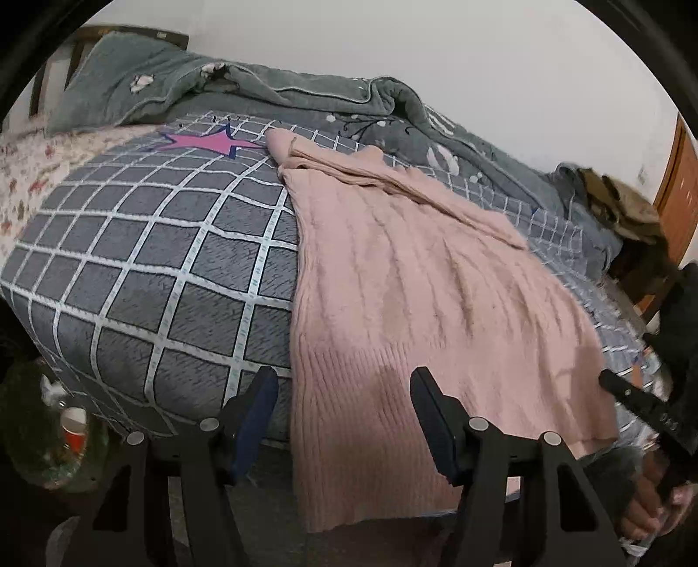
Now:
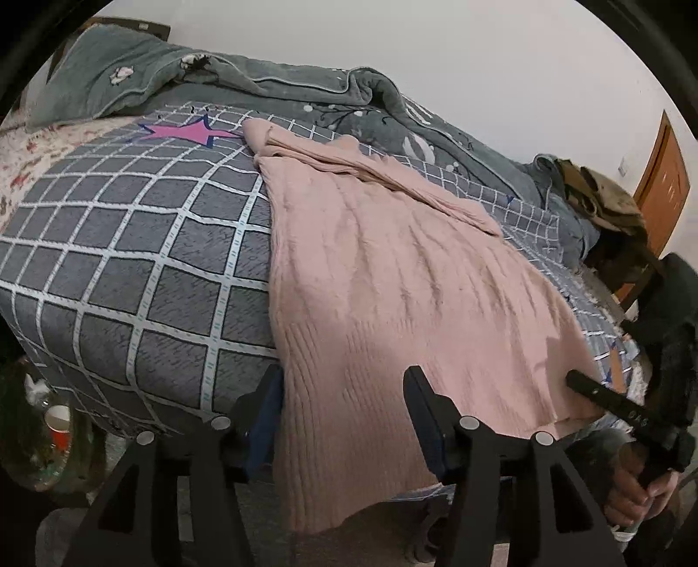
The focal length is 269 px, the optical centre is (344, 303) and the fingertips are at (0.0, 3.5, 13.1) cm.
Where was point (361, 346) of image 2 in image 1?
[392, 369]
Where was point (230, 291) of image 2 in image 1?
[254, 310]
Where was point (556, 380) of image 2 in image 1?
[579, 400]
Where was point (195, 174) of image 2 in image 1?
[217, 186]
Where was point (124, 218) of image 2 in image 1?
[144, 230]
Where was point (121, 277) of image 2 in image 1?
[141, 292]
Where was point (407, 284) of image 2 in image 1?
[440, 303]
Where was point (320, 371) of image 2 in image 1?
[348, 394]
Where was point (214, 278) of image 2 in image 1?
[238, 296]
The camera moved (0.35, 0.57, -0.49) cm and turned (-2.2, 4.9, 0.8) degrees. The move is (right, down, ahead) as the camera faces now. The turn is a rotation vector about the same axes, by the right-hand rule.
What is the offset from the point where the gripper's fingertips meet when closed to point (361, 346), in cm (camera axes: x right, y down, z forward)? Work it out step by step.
Same point in image 1: (392, 369)
Lens distortion: too large to triangulate
Depth ~ 13.7 cm
Right of the camera = (x - centre x) * depth / focal length = (361 - 344) * 13.7 / 269 = 0.9 cm
Down from the camera = (y - centre y) * depth / focal length = (346 - 303) * 13.7 / 269 = 2.2 cm
Offset = (right, down, depth) - fingertips = (0.9, 2.2, 13.7) - (0.0, 3.5, 13.1) = (0.9, -1.3, 0.6) cm
If I closed now, would that point be between the fingertips? maybe
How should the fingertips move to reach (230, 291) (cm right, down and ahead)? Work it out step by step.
Same point in image 1: (254, 310)
Lens distortion: too large to triangulate
Depth ~ 14.1 cm
Right of the camera ~ -6.4 cm
Down from the camera ~ -0.7 cm
Offset = (right, down, depth) - fingertips = (-6.4, -0.7, 14.1) - (0.0, 3.5, 13.1) = (-6.4, -4.2, 1.0) cm
If I closed now, would that point be between the fingertips? no
